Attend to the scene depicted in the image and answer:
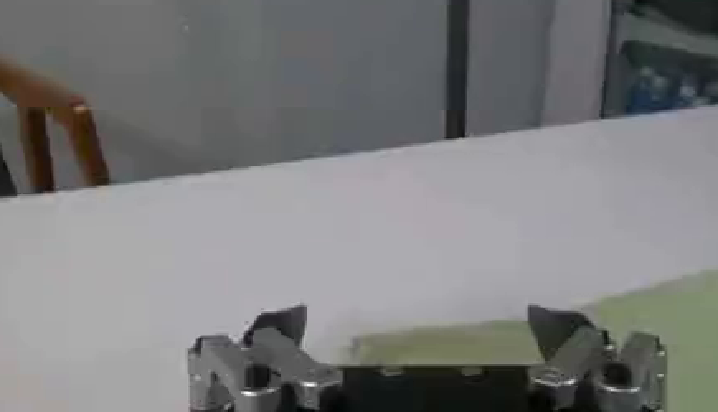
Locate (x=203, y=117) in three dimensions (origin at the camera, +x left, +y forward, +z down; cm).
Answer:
(41.8, 148.7, -24.0)

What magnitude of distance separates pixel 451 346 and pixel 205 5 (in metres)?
1.300

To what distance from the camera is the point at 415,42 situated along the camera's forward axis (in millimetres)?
1507

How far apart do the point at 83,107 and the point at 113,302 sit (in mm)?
690

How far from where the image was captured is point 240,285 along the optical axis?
317 mm

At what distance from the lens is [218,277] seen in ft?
1.070

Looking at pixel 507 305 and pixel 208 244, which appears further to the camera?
pixel 208 244

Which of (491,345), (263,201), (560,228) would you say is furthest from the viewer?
(263,201)

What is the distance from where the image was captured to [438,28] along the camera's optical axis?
1502 millimetres

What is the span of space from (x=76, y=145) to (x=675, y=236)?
88.6 cm

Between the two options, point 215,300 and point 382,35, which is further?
point 382,35

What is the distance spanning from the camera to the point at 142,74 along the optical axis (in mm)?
1402

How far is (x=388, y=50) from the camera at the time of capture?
4.927 feet

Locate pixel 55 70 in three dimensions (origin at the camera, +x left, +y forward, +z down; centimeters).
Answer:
(74.2, 135.3, -33.4)

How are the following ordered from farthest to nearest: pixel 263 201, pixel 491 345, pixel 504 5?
pixel 504 5 > pixel 263 201 > pixel 491 345

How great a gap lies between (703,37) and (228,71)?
1.106m

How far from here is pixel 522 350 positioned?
0.259 m

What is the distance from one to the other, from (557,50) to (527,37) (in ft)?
0.309

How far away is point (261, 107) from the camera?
150.8 cm

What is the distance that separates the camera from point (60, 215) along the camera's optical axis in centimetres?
40.0

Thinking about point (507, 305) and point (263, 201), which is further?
point (263, 201)

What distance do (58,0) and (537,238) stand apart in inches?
52.88

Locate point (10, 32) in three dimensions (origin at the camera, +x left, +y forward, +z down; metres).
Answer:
(0.814, 1.294, -0.408)
